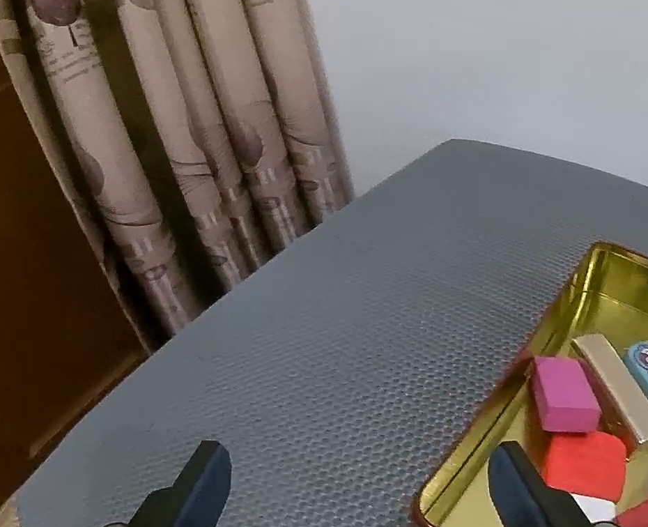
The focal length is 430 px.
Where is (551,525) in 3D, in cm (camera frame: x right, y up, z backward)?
(4.4, -5.0, -6.4)

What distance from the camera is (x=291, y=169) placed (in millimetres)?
727

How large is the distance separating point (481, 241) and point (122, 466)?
340 mm

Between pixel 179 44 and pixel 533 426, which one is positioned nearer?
pixel 533 426

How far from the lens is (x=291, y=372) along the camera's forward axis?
293mm

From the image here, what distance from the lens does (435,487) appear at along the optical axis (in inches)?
6.55

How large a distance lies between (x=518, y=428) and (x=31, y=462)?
75.9 cm

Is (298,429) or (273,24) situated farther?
(273,24)

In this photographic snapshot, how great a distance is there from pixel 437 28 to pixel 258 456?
0.532m

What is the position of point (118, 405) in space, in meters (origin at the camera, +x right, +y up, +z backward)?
(-0.166, -0.106, -0.300)

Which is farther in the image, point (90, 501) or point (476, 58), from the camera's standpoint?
point (476, 58)

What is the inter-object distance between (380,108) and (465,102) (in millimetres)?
150

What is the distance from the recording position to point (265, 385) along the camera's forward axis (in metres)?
0.288

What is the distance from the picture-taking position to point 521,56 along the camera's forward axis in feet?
1.439

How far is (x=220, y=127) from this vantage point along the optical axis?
0.639 meters

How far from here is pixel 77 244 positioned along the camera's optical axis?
53.0 cm

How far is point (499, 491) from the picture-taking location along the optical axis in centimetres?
9.1

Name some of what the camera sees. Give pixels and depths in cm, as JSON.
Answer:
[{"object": "shallow gold tin", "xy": [592, 293], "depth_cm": 27.8}, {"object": "gold bar", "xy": [620, 398], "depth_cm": 19.3}, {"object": "pink block", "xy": [564, 398], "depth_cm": 19.0}, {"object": "tabletop", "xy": [334, 363], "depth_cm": 29.0}, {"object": "plain white wall", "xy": [606, 21], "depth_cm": 33.8}]
